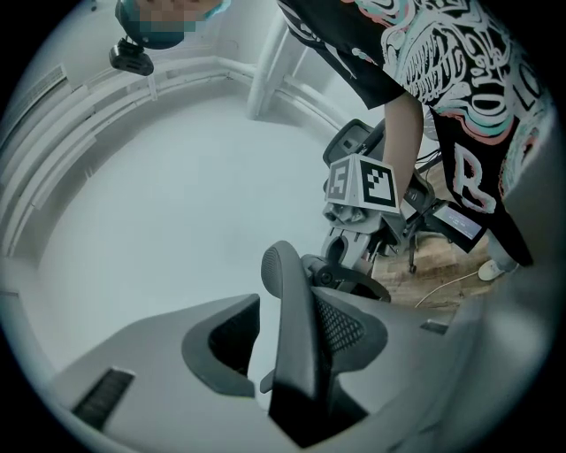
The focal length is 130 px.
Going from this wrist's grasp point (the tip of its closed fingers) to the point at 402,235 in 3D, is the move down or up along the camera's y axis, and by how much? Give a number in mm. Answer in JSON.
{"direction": "up", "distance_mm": 40}

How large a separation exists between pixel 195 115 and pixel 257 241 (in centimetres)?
143.0

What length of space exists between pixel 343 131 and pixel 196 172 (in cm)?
95.8

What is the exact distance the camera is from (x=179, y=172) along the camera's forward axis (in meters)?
0.781

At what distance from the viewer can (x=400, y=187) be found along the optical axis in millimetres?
168

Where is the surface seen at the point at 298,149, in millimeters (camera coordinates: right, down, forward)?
(169, -818, 1297)

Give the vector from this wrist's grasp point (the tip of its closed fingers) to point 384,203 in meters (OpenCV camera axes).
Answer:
(0.111, -0.079, 0.024)

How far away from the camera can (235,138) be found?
1051mm

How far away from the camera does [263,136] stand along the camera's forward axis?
1.182 meters

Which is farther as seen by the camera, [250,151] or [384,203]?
[250,151]

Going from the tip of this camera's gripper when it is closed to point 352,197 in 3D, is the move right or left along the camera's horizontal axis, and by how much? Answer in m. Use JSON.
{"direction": "right", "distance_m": 0.073}

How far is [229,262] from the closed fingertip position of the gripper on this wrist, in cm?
72.7

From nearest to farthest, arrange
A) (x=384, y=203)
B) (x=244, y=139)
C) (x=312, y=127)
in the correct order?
(x=384, y=203), (x=244, y=139), (x=312, y=127)

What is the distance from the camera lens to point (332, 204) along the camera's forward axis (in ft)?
0.627

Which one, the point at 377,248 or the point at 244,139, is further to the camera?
the point at 244,139

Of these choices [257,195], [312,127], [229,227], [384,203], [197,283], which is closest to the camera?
[384,203]

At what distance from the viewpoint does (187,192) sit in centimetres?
76.8

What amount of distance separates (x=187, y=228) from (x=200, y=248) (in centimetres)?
14.5

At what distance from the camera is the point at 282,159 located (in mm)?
1161

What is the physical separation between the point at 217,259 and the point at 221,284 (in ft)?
0.474

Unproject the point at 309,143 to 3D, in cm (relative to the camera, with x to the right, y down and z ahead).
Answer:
(32.2, -96.8, 140.8)

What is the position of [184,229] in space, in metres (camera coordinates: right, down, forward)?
(-0.590, 0.022, 0.698)

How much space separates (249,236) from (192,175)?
60.7 cm

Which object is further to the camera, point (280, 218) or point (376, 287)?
point (280, 218)

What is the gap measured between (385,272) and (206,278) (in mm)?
1442

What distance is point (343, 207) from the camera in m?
0.181

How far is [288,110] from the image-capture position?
135.8 cm
